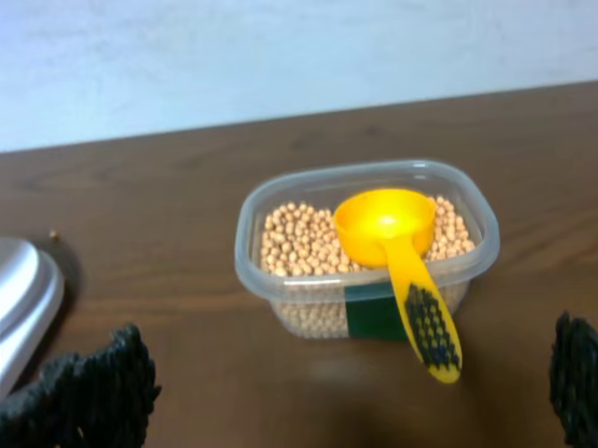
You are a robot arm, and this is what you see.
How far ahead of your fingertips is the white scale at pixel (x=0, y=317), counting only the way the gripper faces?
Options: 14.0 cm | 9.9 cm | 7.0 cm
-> 14.0 cm
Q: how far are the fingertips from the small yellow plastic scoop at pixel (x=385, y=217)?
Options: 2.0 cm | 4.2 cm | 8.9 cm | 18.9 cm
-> 18.9 cm
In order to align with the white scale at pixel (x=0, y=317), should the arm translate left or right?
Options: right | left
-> left
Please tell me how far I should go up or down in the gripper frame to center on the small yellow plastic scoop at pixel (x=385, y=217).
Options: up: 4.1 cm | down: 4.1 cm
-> down: 4.1 cm
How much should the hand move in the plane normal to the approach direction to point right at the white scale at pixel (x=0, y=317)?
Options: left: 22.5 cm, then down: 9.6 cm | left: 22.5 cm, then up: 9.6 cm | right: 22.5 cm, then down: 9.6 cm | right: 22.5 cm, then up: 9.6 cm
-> left: 22.5 cm, then down: 9.6 cm
